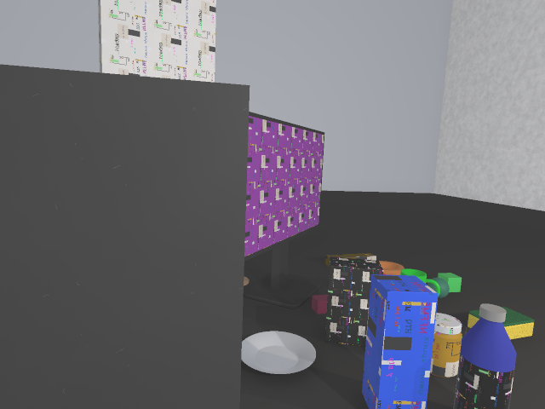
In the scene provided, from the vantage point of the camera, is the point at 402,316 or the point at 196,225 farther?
the point at 402,316

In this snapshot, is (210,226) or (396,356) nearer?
(210,226)

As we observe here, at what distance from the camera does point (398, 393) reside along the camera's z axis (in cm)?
48.3

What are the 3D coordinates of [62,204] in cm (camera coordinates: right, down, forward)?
(-16.4, 0.0, 26.9)

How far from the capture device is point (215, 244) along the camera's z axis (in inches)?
11.71

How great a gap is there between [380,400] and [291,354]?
20.4 cm

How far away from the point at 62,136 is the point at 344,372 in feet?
1.869

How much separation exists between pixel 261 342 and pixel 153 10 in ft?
2.128

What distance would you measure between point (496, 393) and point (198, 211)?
456 mm

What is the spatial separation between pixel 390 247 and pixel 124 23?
1328mm

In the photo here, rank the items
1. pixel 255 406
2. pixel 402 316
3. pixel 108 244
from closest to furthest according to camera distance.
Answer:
pixel 108 244
pixel 402 316
pixel 255 406

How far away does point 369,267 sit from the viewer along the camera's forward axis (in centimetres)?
69.0

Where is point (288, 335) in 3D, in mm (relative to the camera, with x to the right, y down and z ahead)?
(32, 265, 701)

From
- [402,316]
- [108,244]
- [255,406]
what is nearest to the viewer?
[108,244]

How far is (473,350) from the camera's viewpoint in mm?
463

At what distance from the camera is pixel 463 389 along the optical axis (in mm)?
477

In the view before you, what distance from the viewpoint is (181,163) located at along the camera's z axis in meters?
0.283

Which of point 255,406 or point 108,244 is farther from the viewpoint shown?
point 255,406

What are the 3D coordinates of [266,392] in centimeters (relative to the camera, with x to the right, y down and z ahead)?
(-0.9, 29.9, 55.1)

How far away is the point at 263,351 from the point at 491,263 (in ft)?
3.651

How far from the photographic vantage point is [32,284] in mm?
273

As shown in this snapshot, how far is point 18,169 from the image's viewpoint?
0.852 feet

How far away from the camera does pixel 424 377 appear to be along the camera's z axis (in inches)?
18.96
